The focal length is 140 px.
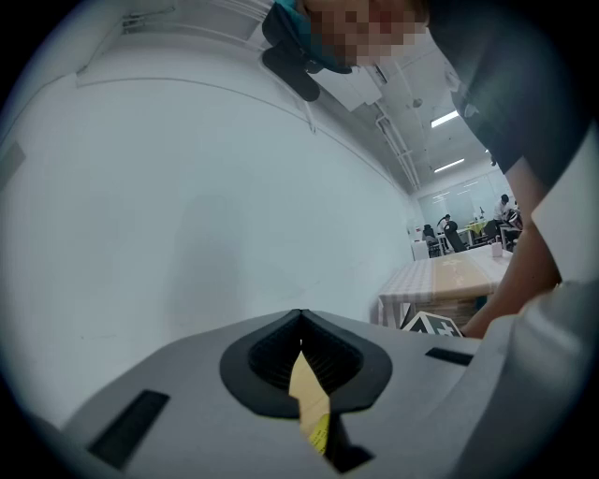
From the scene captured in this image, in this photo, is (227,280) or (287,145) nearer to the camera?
(227,280)

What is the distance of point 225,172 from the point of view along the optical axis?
478 millimetres

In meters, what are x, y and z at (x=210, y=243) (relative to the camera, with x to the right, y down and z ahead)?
(-0.281, 0.013, 0.397)

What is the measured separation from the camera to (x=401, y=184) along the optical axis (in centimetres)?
404.2

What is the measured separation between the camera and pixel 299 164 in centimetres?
77.5

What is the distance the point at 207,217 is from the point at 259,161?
36.4 centimetres

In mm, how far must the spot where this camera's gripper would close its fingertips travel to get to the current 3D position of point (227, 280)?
384

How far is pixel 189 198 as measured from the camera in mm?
380

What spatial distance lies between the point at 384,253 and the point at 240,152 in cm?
142.3

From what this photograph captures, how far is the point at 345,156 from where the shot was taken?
4.210ft

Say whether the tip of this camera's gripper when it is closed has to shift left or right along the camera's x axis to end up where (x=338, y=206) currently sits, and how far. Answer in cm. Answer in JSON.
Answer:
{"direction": "right", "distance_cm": 24.7}

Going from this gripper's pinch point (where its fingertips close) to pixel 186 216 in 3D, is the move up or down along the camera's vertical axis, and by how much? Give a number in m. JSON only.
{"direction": "up", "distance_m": 0.125}

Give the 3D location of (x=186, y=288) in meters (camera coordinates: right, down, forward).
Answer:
(-0.320, 0.139, 0.324)

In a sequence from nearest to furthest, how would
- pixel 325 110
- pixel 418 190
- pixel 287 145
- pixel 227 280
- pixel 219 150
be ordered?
pixel 227 280
pixel 219 150
pixel 287 145
pixel 325 110
pixel 418 190

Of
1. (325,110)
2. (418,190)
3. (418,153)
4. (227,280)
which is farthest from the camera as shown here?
(418,190)

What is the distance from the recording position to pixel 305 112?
100.6 centimetres

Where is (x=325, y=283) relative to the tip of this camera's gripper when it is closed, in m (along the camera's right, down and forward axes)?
(0.113, 0.159, 0.555)

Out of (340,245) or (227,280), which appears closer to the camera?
(227,280)

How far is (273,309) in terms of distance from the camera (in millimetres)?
472

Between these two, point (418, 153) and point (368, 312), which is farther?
point (418, 153)

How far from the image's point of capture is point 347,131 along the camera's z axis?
1.783 meters

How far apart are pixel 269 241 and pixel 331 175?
74.4 centimetres

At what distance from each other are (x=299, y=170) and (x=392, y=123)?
2426 mm

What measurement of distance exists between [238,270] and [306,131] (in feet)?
3.612

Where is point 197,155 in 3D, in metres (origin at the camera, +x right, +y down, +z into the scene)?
(-0.388, -0.316, 0.415)

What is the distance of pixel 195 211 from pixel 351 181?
3.980 feet

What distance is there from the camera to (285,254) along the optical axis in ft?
1.854
